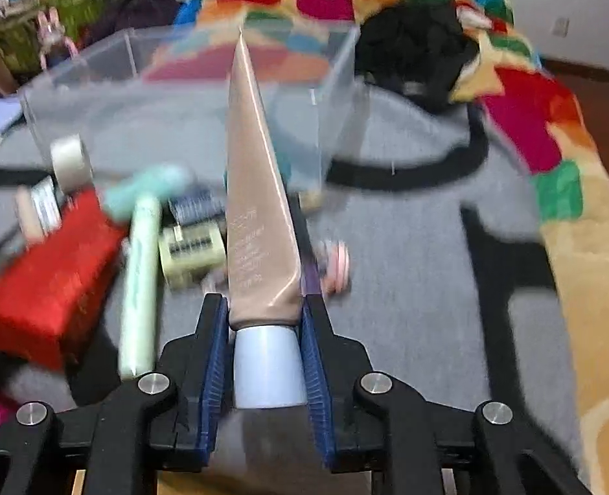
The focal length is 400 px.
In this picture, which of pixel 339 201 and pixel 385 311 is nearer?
pixel 385 311

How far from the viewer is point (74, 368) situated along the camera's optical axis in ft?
0.544

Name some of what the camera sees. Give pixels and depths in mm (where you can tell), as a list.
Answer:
- clear plastic bin (176,89)
- beige tube (256,182): 130 mm
- pale green tube (142,272): 183 mm
- white jar (69,159): 250 mm
- red box (52,279): 174 mm

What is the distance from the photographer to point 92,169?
28.5 cm

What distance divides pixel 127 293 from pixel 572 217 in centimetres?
48.5

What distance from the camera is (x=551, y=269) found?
0.206 m

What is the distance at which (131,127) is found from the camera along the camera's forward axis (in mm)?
253

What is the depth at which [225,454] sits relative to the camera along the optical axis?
0.147 meters

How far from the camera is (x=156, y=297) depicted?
0.184 m

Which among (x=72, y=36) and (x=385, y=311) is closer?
(x=385, y=311)

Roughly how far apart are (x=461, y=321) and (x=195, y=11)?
35.78 inches

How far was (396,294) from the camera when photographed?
201mm

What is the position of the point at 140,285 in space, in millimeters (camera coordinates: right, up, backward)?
(-77, -19, -178)

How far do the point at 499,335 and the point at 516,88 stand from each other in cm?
55.7

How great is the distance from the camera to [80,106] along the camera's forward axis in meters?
0.247

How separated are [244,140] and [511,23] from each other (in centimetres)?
104.3

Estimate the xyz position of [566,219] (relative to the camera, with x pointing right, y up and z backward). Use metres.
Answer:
(0.327, 0.026, -0.420)

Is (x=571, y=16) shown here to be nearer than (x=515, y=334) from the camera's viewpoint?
No
